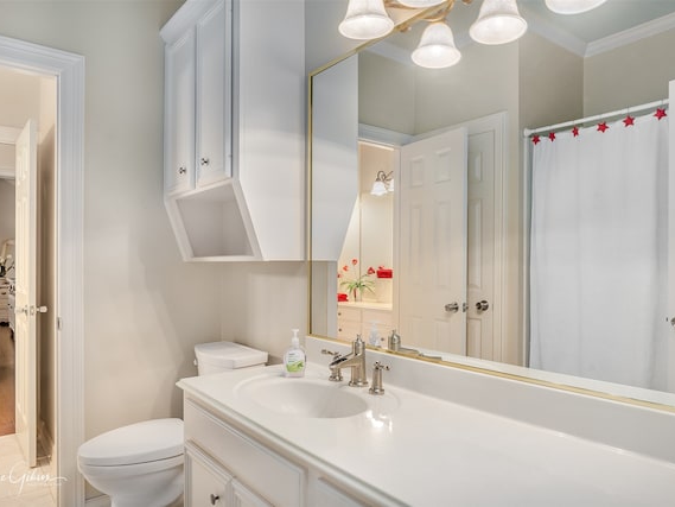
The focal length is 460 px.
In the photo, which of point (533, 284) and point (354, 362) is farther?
point (354, 362)

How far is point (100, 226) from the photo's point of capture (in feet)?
7.30

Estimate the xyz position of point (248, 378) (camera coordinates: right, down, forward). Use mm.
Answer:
(-310, 434, 1597)

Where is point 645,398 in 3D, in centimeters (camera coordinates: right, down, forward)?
(66, 31, 100)

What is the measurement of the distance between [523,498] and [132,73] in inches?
96.5

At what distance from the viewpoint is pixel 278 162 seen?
188 centimetres

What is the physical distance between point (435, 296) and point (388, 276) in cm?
21

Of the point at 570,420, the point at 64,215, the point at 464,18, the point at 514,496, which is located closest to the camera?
the point at 514,496

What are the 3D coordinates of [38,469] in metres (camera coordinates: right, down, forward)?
(-1.72, 1.24, 2.61)

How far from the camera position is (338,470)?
0.91 metres

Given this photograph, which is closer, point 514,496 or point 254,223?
point 514,496

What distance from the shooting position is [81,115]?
7.08 feet

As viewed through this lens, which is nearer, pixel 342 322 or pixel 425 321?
pixel 425 321

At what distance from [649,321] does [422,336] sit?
0.64m

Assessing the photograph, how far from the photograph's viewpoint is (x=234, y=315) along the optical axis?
2.51 m

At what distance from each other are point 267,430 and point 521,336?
0.70m

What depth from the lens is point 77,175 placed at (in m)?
2.15

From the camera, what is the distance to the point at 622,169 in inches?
41.4

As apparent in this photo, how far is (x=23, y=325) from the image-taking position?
9.04 ft

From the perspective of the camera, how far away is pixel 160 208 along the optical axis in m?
2.42

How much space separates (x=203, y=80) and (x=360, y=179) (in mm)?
872

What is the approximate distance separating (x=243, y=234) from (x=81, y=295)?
813mm

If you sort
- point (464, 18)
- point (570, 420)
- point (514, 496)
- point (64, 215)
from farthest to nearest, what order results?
point (64, 215), point (464, 18), point (570, 420), point (514, 496)
